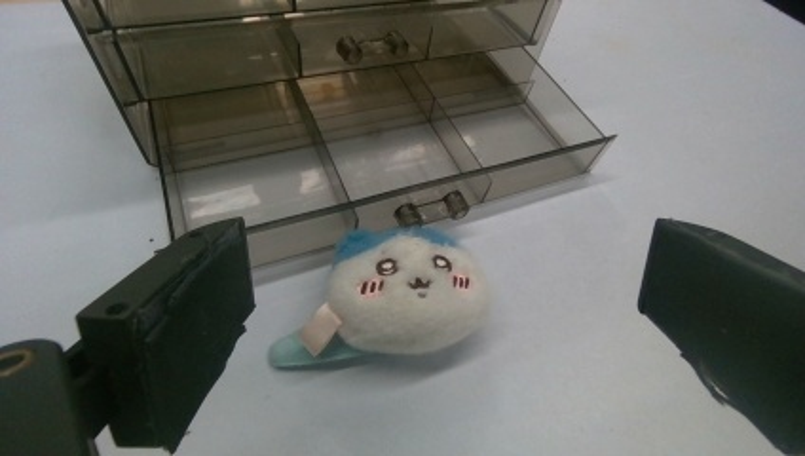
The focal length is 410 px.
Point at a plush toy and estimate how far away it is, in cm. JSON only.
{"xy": [407, 306], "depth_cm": 14.6}
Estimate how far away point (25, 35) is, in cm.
26.6
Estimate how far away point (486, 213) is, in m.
0.220
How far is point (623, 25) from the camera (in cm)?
37.9
